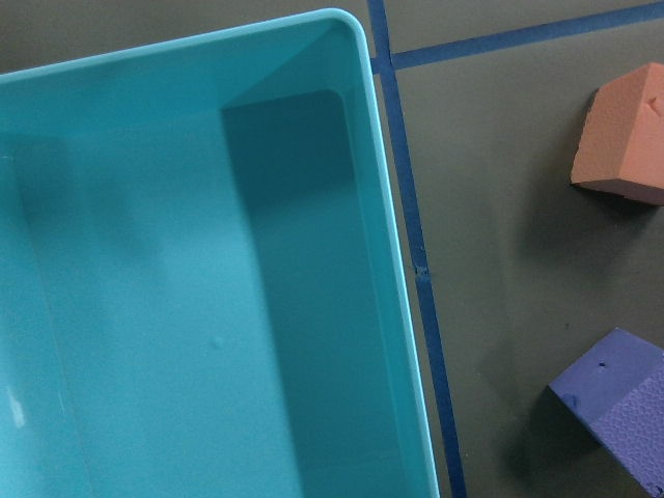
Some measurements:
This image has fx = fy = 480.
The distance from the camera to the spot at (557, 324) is thirteen inches.
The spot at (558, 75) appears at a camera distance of twelve inches.
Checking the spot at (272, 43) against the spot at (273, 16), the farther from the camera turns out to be the spot at (273, 16).
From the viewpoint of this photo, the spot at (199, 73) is ten inches away.
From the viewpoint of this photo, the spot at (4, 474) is eleven inches away.
